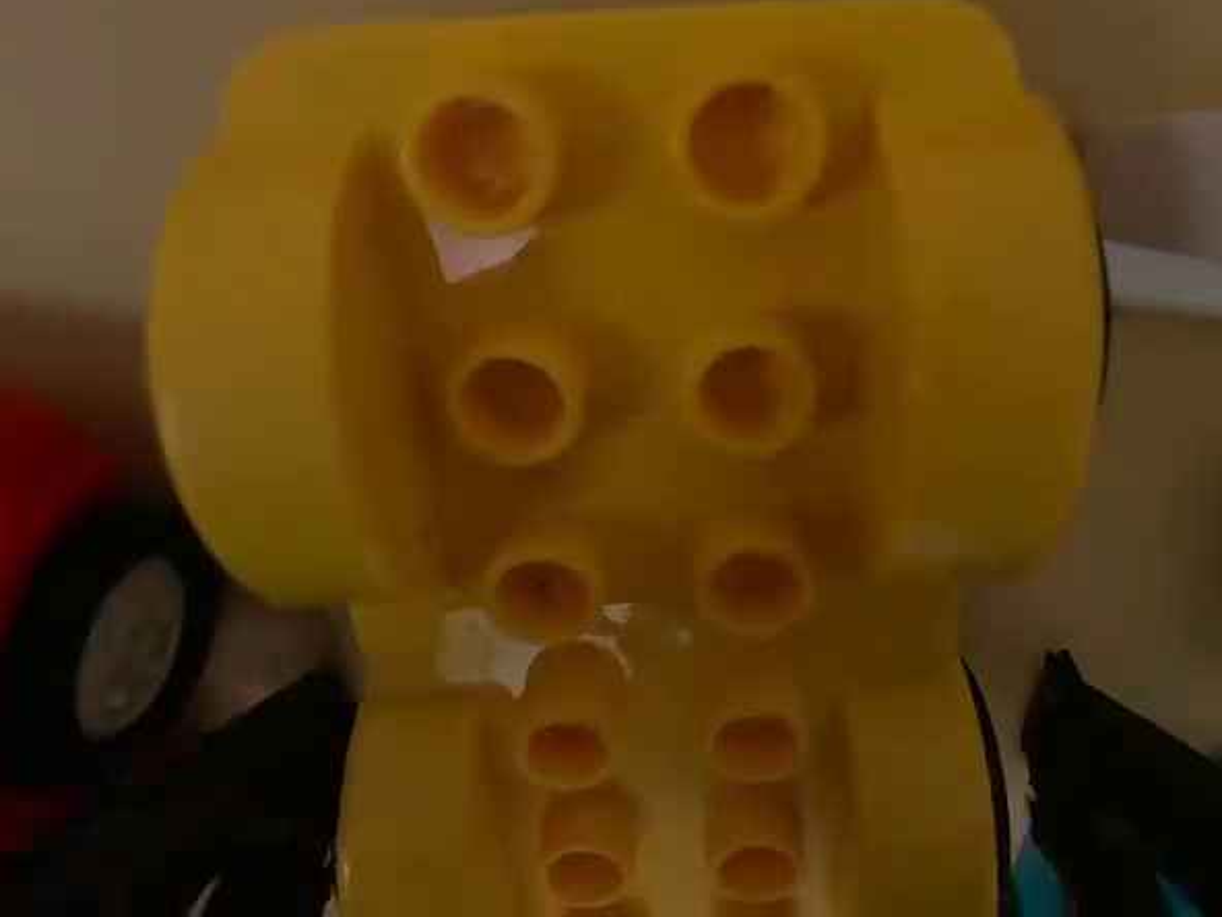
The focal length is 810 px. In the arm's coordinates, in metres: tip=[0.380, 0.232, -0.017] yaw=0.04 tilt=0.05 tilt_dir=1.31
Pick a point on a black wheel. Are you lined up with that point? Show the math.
Black wheel: pixel (131, 639)
Spot straight below the gripper: (682, 721)
Gap right in the image ≈ -0.054 m
Gap up in the image ≈ 0.019 m
Image right, in the arm's axes = (cos(yaw), sin(yaw)) = (cos(0.04), sin(0.04)) = (0.999, 0.040)
Image up, in the arm's axes = (-sin(yaw), cos(yaw)) = (-0.040, 0.999)
Move = gap right × image right + gap up × image up = -0.054 × (0.999, 0.040) + 0.019 × (-0.040, 0.999) = (-0.055, 0.017) m
Goal = tip + move = (0.380, 0.232) + (-0.055, 0.017) = (0.325, 0.249) m
Distance to move = √((-0.055)² + 0.017²) = 0.058 m
Lined up (within 0.02 m)? 0.058 ≥ 0.02, so no
